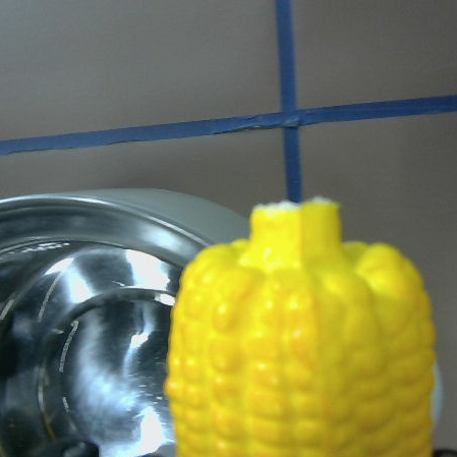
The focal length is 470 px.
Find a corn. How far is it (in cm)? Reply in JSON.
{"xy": [301, 353], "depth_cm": 9.0}
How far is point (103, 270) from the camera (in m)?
0.272
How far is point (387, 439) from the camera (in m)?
0.097
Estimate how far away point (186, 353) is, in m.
0.098
